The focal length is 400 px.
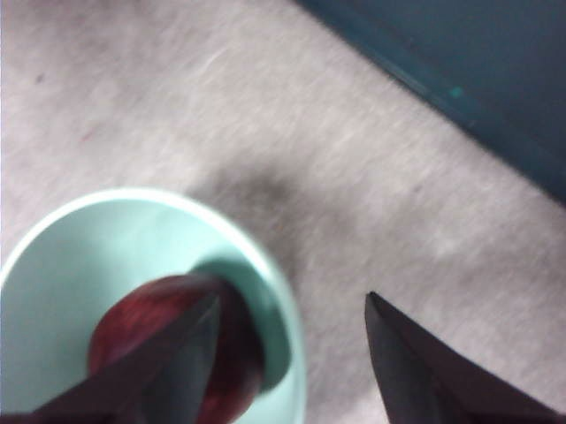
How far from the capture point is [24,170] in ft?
0.692

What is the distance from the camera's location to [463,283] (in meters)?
0.158

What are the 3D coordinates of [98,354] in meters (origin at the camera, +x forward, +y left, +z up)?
(0.131, 0.063, -0.047)

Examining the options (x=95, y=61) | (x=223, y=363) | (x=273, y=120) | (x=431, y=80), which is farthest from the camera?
(x=95, y=61)

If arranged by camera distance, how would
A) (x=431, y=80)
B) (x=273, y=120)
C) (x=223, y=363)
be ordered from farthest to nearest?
(x=273, y=120) → (x=431, y=80) → (x=223, y=363)

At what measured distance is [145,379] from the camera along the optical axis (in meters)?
0.077

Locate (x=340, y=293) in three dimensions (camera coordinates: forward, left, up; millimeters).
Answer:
(170, -21, -35)

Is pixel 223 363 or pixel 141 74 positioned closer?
pixel 223 363

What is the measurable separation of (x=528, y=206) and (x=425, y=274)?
46 millimetres

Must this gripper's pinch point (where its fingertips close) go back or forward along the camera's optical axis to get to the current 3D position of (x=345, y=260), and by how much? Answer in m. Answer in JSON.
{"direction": "forward", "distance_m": 0.046}

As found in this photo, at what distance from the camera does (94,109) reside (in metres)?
0.201

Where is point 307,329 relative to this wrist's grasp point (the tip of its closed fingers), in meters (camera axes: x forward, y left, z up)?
(0.050, -0.007, -0.022)

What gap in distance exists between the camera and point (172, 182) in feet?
0.622

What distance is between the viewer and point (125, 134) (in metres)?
0.196

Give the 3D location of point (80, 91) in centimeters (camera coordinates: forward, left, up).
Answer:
(20.3, 10.6, 6.1)

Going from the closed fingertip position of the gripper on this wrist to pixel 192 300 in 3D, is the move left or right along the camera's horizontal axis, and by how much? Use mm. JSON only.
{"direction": "left", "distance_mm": 34}

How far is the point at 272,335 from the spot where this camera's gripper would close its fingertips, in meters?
0.045

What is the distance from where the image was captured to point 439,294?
0.526ft

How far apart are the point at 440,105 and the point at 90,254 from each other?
0.489ft

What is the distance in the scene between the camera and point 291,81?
0.176 meters

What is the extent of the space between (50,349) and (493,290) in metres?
0.176

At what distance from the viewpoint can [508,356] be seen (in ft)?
0.506

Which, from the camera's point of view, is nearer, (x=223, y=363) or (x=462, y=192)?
(x=223, y=363)

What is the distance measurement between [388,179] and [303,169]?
36 mm

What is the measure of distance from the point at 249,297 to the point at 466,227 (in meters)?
0.091

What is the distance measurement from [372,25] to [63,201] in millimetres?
171

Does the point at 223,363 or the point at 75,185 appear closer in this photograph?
the point at 223,363
